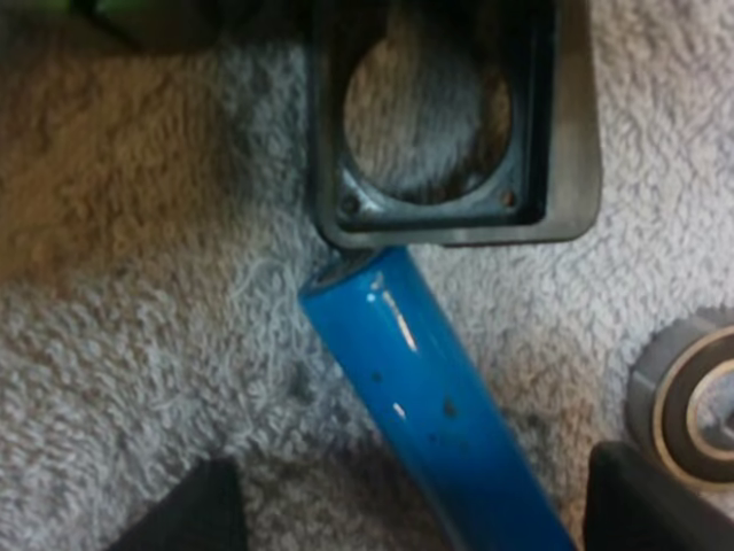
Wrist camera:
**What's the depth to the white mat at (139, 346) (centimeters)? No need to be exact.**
Roughly 11 centimeters.

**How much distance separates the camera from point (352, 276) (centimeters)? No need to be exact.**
Roughly 10 centimeters from the viewpoint.

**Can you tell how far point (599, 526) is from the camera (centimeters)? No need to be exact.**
Somewhere near 10 centimeters.

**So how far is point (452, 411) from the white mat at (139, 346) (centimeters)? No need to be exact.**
Just about 5 centimeters.

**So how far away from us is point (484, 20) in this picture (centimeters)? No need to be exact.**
Looks like 10 centimeters.

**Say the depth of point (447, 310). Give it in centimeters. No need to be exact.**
12 centimeters, roughly.

